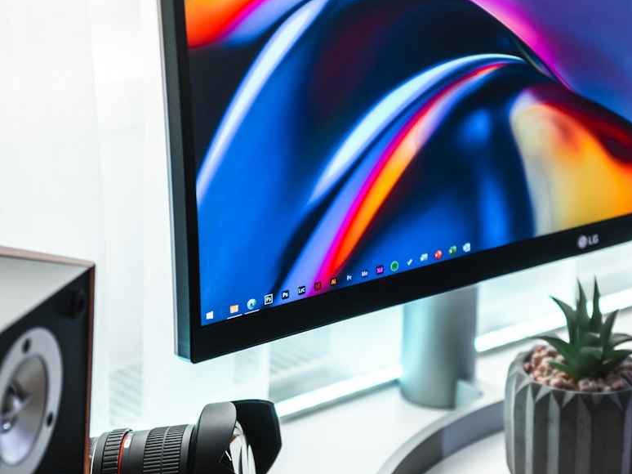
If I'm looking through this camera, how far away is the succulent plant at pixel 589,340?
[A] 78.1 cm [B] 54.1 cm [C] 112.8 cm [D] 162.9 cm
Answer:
[C]
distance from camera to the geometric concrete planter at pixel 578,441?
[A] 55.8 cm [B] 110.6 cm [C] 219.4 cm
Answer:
[B]
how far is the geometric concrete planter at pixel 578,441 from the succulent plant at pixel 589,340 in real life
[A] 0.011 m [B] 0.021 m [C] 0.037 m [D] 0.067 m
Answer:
[D]
